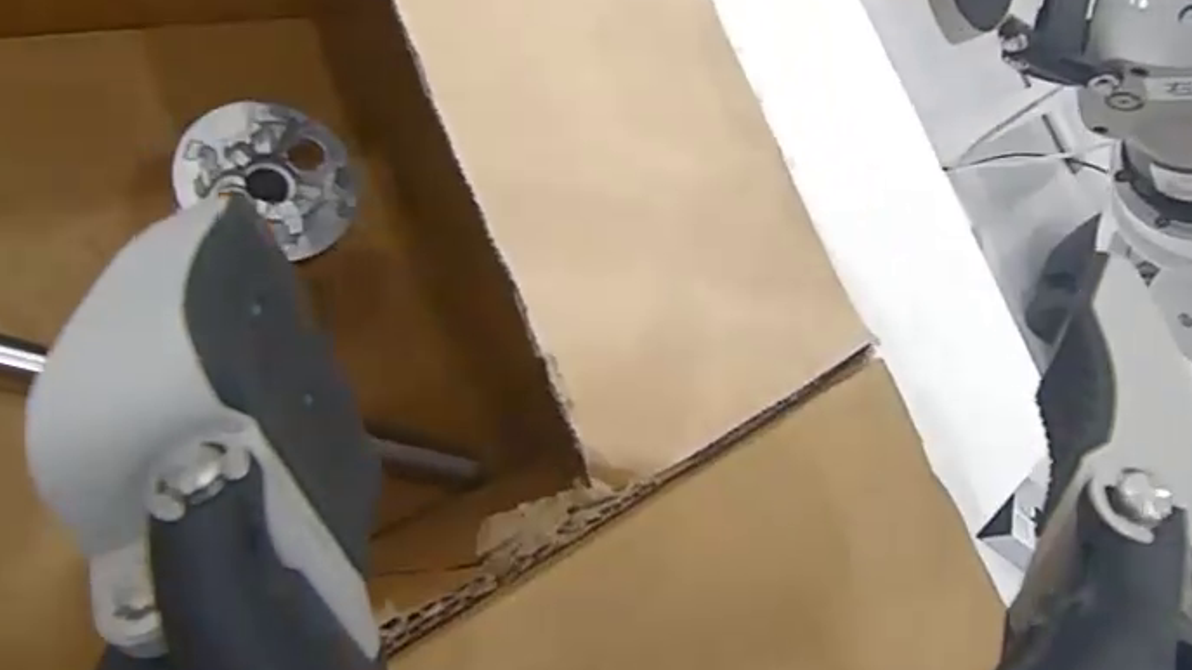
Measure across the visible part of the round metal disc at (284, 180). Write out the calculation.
Real size ~ 6.0 cm
Opposite edges: (184, 131), (354, 214)
Apparent size = sqrt((354 - 184)**2 + (214 - 131)**2) = 189 px
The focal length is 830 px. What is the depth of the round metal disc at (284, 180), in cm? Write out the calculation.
Depth = focal length * real size / apparent size = 830 * 6.0 / 189 = 26.3 cm
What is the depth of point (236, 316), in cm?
9.3
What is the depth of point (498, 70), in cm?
23.2
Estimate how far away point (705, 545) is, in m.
0.212
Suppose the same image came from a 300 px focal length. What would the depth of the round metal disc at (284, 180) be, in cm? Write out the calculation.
Depth = focal length * real size / apparent size = 300 * 6.0 / 189 = 9.5 cm
